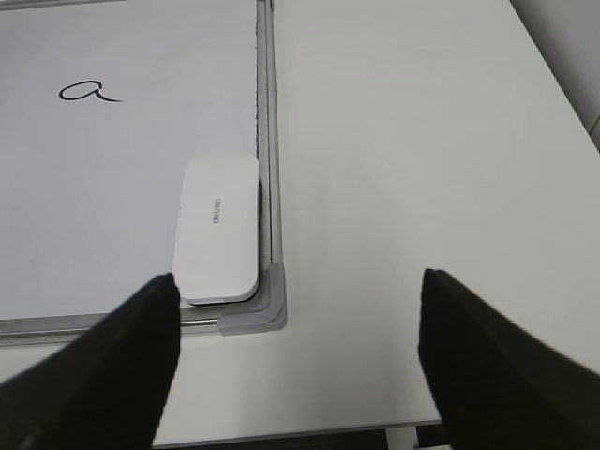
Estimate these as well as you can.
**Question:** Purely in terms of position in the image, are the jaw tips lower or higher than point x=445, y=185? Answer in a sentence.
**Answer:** The jaw tips are lower in the image.

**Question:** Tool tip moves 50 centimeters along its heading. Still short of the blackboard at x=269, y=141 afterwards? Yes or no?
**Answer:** No.

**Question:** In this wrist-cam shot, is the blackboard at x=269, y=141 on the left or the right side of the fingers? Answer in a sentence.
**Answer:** To grasp the blackboard at x=269, y=141, the jaws have to slide left.

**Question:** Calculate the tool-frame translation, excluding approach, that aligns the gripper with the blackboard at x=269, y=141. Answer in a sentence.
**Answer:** The alignment correction needed for the blackboard at x=269, y=141 in the tool frame is 2.1 centimeters left and 4.8 centimeters down.

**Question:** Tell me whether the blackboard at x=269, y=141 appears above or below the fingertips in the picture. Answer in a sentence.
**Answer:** The blackboard at x=269, y=141 appears above the fingertips in the picture.

